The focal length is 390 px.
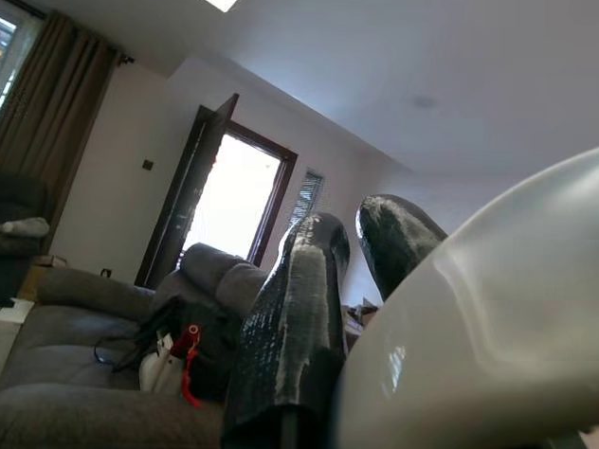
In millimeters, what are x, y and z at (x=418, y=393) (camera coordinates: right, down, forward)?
(20, 29, 65)

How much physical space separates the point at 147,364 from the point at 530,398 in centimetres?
134.5

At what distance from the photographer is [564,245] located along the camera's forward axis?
0.061 m

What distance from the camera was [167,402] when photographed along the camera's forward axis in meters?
0.993

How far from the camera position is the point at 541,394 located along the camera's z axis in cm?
6.2

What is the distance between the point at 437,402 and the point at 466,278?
0.022 meters

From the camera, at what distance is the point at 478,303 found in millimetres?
66

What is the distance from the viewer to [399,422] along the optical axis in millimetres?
65

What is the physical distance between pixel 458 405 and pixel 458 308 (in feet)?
0.052

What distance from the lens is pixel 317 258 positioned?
3.16 inches

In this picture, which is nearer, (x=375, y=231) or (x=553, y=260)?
(x=553, y=260)

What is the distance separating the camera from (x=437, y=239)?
8.0 centimetres

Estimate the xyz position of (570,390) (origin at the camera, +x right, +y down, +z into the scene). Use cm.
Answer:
(4.3, 2.7, 6.2)

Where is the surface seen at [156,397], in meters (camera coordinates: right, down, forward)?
(-0.372, 0.451, 1.006)

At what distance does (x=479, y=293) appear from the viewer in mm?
67

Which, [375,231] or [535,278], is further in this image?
[375,231]

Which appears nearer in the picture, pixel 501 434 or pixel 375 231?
pixel 501 434

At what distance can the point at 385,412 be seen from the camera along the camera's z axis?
67 mm

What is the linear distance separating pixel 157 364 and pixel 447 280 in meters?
1.267
